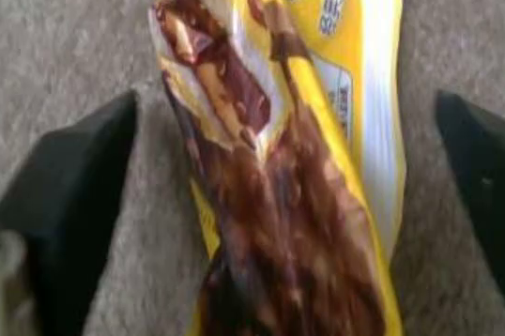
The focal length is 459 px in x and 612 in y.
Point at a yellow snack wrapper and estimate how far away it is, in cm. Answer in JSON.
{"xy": [283, 88], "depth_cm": 9.9}
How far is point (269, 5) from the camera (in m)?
0.102
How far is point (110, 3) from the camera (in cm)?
13.9
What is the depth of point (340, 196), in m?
0.091
